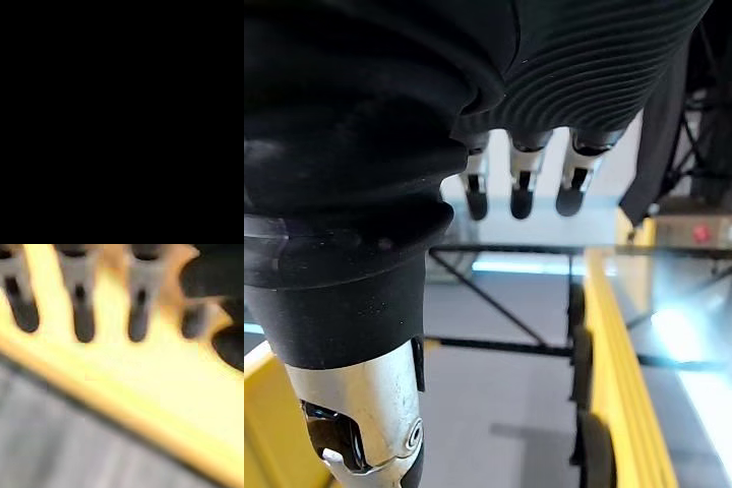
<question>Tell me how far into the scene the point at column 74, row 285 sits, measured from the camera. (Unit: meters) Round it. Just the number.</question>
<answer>0.15</answer>
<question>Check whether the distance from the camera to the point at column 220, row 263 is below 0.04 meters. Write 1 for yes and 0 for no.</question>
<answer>0</answer>
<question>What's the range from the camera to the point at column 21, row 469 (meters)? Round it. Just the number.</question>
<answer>0.52</answer>
